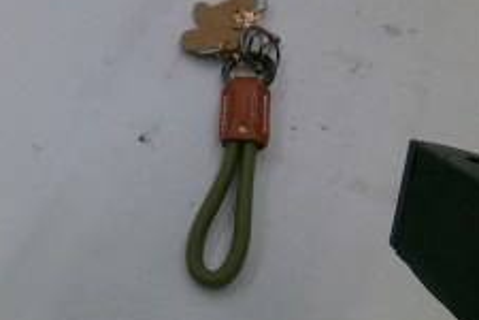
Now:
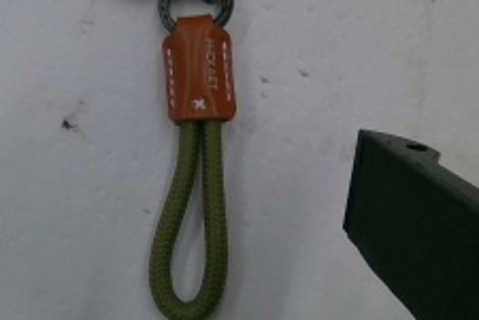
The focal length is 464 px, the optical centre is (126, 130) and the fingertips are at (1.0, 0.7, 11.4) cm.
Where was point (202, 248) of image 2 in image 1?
[230, 235]
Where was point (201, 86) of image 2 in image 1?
[245, 118]
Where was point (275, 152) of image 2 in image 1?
[296, 177]
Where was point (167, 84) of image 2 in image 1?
[220, 118]
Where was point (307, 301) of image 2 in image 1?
[310, 289]
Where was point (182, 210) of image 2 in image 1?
[219, 202]
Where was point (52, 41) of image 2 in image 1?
[141, 85]
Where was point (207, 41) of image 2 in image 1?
[254, 91]
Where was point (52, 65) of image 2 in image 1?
[139, 99]
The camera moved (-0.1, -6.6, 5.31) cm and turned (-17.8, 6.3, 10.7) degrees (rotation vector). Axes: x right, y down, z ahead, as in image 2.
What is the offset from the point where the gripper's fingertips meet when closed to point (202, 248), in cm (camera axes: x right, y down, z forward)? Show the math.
Same point in image 1: (230, 235)
Lens distortion: small
With the camera's turn undone = (230, 235) rotated by (17.8, -6.3, -10.7) degrees = (180, 73)
Shift in y = 73 - 248 = -175 px
Pixels from centre = 73 - 130 = -57 px
Depth = (focal length · move down - pixels from centre · move ahead) / shift = (464 · (-6.6) - (-57) · 5.31) / (-175) = (-3062.4 - (-302.67)) / (-175) = -2759.73 / (-175) = 15.8 cm
Right of the camera = (x - centre x) · depth / focal length = (202 - 126) · 15.8 / 464 = 2.6 cm
Down from the camera = (y - centre y) · depth / focal length = (248 - 130) · 15.8 / 464 = 4.0 cm
Offset = (right, down, depth) - fingertips = (2.6, 4.0, 15.8) - (1.0, 0.7, 11.4) = (1.6, 3.3, 4.4) cm
Would the fingertips close on that exact spot? no
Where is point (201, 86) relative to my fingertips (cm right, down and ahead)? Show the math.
Same point in image 1: (245, 118)
Lens distortion: small
With the camera's turn undone = (245, 118) rotated by (17.8, -6.3, -10.7) degrees = (179, -48)
Shift in y = -48 - 86 = -134 px
Pixels from centre = -48 - 130 = -178 px
Depth = (focal length · move down - pixels from centre · move ahead) / shift = (464 · (-6.6) - (-178) · 5.31) / (-134) = (-3062.4 - (-945.18)) / (-134) = -2117.22 / (-134) = 15.8 cm
Right of the camera = (x - centre x) · depth / focal length = (201 - 126) · 15.8 / 464 = 2.6 cm
Down from the camera = (y - centre y) · depth / focal length = (86 - 130) · 15.8 / 464 = -1.5 cm
Offset = (right, down, depth) - fingertips = (2.6, -1.5, 15.8) - (1.0, 0.7, 11.4) = (1.6, -2.2, 4.4) cm
Would the fingertips close on that exact spot? no
